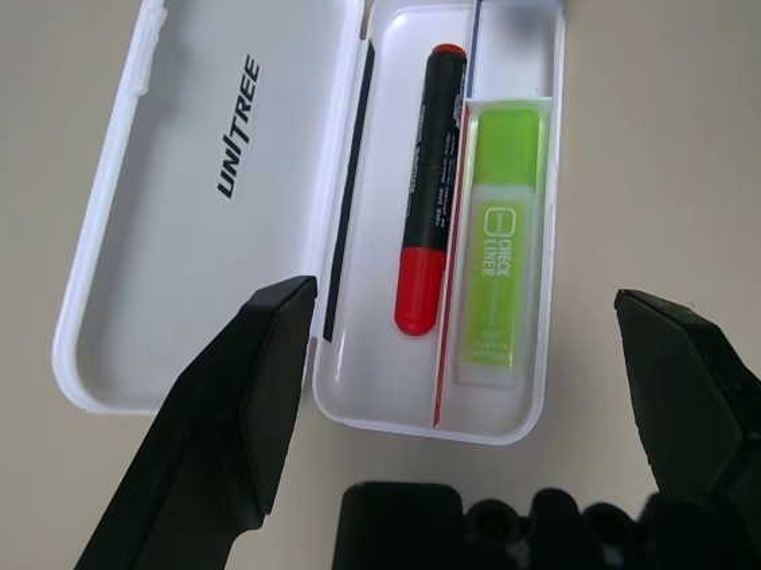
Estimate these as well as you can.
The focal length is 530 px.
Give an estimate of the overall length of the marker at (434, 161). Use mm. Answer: 125 millimetres
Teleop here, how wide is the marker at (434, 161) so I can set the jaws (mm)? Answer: 17 millimetres
